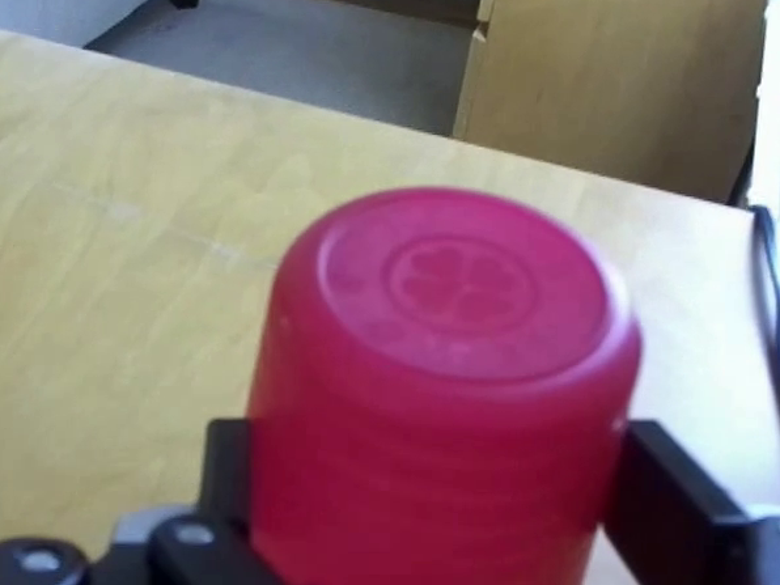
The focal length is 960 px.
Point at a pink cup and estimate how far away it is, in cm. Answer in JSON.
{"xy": [446, 428], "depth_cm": 12.8}
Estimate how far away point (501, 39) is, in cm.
153.9
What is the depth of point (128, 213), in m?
0.319
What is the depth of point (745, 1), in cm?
136.6
